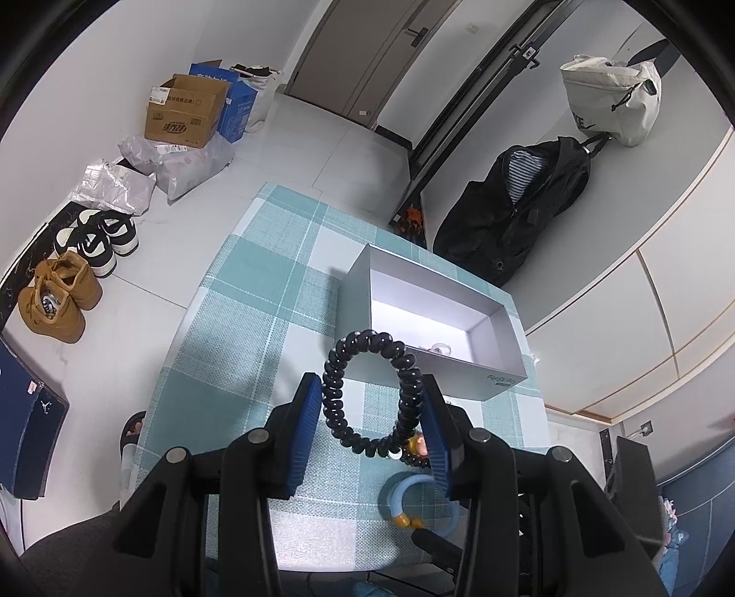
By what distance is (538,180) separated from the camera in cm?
47.5

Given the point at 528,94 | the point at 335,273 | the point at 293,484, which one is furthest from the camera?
the point at 528,94

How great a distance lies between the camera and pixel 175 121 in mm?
622

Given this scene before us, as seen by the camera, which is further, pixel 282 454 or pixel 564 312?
pixel 564 312

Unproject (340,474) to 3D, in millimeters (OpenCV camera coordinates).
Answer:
(-19, 114, 176)

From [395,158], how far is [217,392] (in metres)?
2.12

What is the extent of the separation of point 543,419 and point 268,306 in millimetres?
375

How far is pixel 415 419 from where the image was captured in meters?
0.11

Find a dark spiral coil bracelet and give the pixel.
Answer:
[368,395]

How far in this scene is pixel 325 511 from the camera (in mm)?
154

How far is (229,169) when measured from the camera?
0.95 metres

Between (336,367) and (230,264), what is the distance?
0.17m

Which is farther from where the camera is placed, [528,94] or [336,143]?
[336,143]

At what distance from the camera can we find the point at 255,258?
24.7cm

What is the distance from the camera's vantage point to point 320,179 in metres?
1.21

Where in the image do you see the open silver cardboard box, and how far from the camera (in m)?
[459,372], 0.222 m

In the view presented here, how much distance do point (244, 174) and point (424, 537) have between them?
1.23 metres

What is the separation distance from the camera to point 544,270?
21.35 inches

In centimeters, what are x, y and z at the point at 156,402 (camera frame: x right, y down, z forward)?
(-13.6, 5.7, 13.9)
